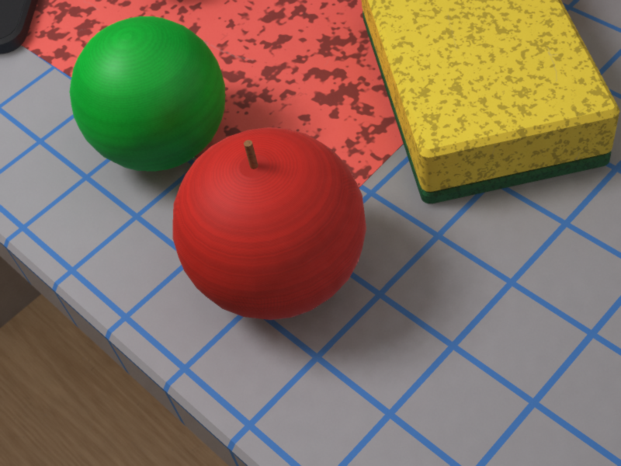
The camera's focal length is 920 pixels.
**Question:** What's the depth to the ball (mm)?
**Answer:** 315

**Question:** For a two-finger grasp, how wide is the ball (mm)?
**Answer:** 55

